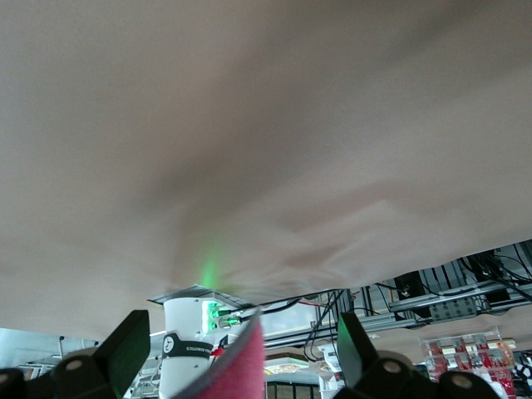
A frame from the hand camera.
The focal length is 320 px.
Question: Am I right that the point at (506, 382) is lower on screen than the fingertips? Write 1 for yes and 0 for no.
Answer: 1

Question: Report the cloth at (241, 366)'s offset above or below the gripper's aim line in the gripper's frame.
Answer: 1.8 inches down

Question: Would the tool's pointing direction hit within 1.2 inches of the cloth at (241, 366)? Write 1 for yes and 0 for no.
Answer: 0

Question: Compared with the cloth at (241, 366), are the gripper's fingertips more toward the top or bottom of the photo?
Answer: top

